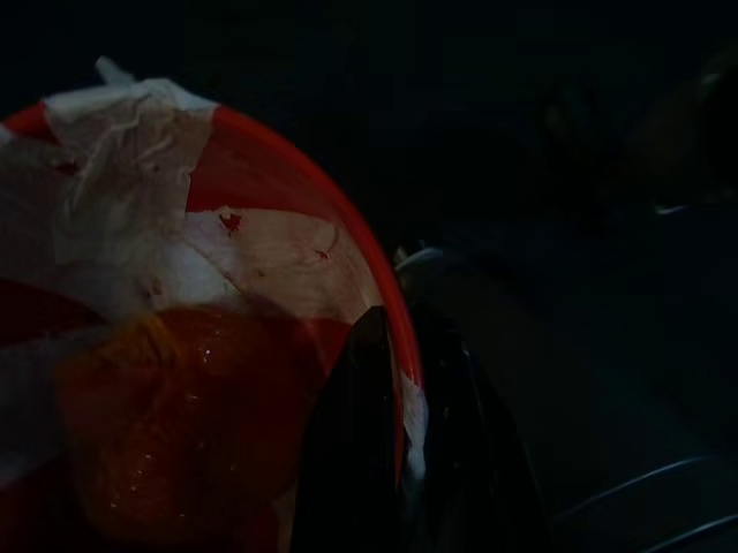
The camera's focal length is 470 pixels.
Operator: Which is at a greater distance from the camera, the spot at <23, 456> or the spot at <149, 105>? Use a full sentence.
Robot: In terms of distance to the camera, between the spot at <23, 456> and the spot at <149, 105> the larger belongs to the spot at <23, 456>.
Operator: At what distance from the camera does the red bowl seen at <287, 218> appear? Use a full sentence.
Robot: In this image, the depth of the red bowl seen at <287, 218> is roughly 12.6 cm.
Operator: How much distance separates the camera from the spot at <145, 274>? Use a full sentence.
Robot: From the viewpoint of this photo, the spot at <145, 274> is 14.0 cm away.
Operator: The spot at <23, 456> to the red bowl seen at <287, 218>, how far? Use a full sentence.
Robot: Between the spot at <23, 456> and the red bowl seen at <287, 218>, the distance is 9.6 cm.
